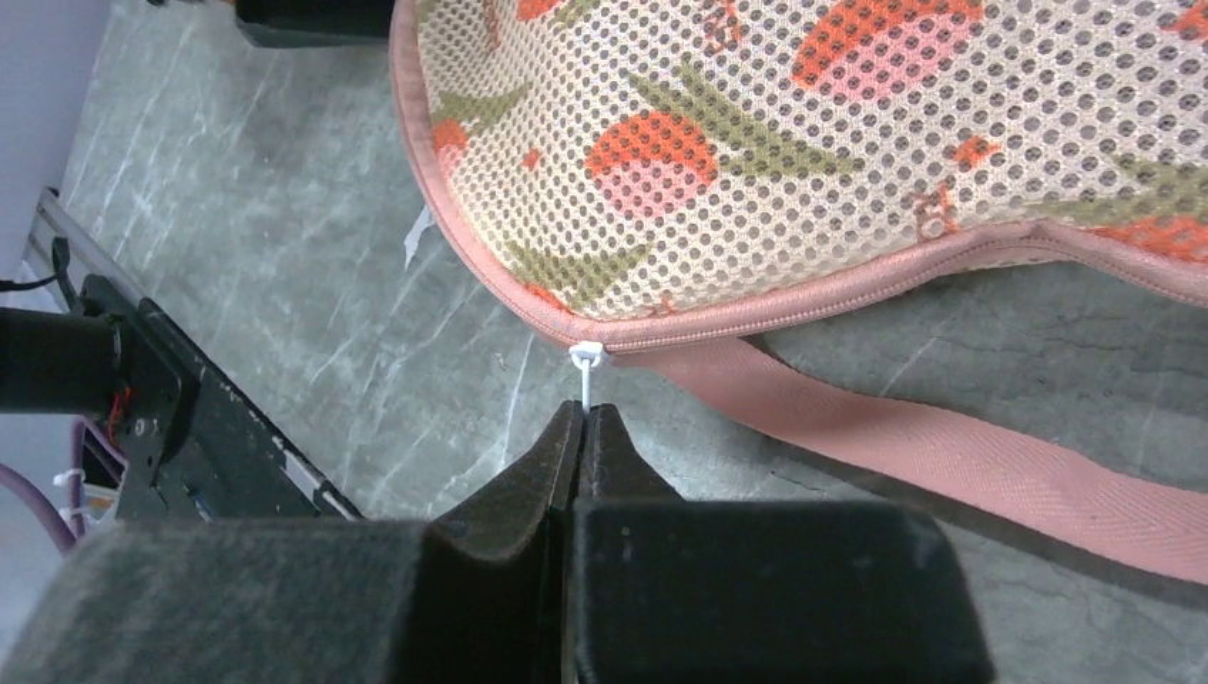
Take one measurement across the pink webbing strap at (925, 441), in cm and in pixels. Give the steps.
Physical span ≈ 1.8 cm
Endpoints: (912, 483), (937, 408)
Span in the image = √((937 - 912)² + (483 - 408)²) = 79 px
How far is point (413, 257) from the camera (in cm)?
26.0
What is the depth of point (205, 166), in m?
0.385
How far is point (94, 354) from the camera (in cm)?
37.5
